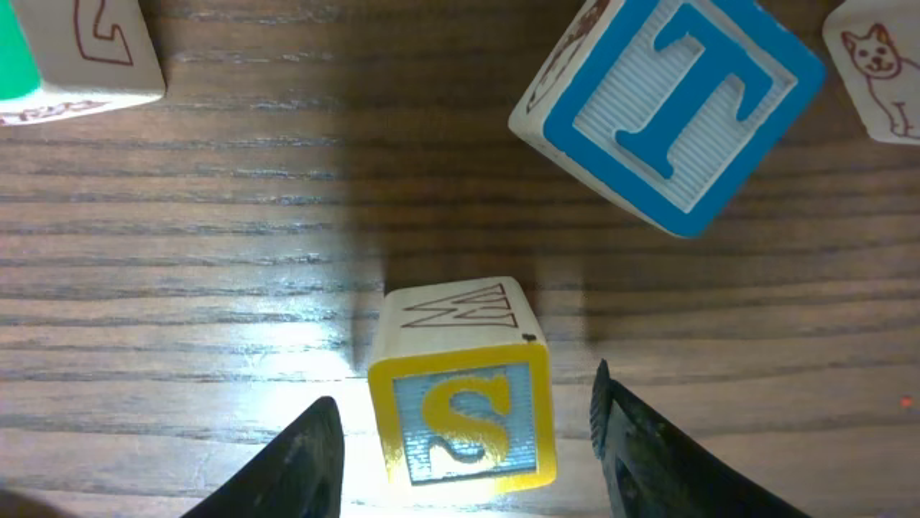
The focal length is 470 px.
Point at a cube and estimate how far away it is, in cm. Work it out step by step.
Location: (457, 376)
Endpoints: (373, 401), (549, 379)
Size in pixels = sqrt((549 - 373)^2 + (401 - 379)^2) = 177 px
Actual size ≈ 2.9 cm
Distance = focal length * actual size / size in pixels = 470 * 2.9 / 177 = 7.7 cm
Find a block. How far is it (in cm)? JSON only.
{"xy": [676, 85], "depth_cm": 6.3}
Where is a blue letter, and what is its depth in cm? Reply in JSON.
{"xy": [723, 62], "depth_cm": 6.2}
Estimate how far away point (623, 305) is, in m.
0.107
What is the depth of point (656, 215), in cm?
6.8
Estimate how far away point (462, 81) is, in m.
0.090
